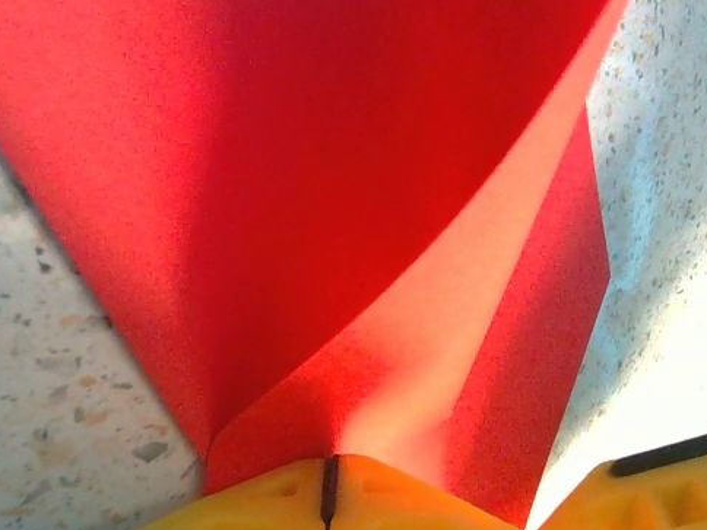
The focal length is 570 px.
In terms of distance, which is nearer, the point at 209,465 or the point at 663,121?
the point at 209,465

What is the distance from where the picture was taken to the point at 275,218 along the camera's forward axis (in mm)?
73

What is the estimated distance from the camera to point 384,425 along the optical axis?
9.8 centimetres

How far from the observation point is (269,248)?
0.07m

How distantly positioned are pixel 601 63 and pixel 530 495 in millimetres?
106

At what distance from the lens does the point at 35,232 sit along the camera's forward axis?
54 mm

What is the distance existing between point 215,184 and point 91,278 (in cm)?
1.7

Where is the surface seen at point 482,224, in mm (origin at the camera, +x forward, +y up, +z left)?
(103, 7, -23)

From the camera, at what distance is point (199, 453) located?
7.4 cm

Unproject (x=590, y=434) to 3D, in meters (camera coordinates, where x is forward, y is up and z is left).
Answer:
(0.174, -0.051, -0.071)

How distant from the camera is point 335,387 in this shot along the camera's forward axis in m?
0.09

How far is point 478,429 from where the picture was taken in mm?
123

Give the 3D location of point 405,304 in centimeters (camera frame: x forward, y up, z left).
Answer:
(9.3, -0.6, -0.8)

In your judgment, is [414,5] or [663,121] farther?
[663,121]

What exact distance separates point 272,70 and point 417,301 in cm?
4.4

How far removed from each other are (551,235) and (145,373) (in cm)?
9.0

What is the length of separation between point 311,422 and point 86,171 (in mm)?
49

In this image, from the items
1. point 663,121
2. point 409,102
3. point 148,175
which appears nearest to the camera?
point 148,175

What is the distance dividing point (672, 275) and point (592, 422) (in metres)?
0.06

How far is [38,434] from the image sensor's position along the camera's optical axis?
5.9 centimetres

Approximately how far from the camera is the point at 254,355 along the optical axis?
7.5 centimetres

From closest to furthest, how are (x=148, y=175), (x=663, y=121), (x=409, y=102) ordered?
(x=148, y=175) → (x=409, y=102) → (x=663, y=121)
